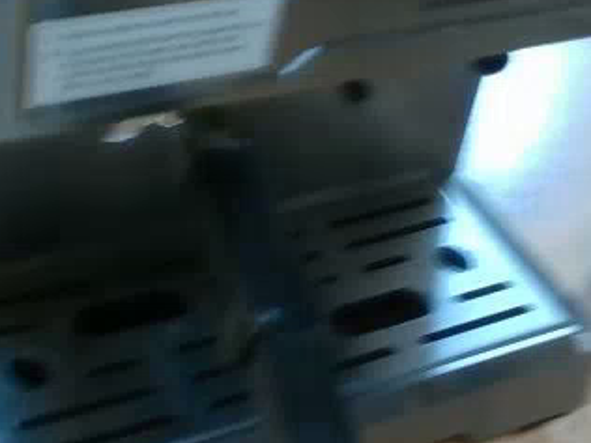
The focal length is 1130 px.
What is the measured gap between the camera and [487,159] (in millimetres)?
712

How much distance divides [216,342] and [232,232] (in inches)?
6.30

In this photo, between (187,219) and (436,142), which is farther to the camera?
(436,142)

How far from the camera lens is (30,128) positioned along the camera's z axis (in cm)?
28.4

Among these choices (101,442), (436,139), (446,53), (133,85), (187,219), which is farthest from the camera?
(436,139)

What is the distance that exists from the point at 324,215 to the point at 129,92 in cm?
26.4

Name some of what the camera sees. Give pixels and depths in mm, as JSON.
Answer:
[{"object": "espresso machine", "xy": [199, 415], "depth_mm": 443}, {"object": "white label", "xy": [152, 47], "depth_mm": 287}]

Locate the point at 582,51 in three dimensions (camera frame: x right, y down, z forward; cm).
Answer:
(19.8, -11.7, 83.2)

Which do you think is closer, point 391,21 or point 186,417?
point 391,21

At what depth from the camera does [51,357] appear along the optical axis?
0.45 metres

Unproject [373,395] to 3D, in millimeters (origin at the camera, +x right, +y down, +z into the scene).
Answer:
(33, 73, 476)

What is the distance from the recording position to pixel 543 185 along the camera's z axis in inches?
27.84

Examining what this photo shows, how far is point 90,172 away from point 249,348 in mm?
182

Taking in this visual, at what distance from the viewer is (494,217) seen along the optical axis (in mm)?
582

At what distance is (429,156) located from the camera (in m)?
0.58

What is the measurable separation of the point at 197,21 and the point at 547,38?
0.13 metres

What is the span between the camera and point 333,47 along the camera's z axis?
324mm

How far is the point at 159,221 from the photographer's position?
1.666 ft
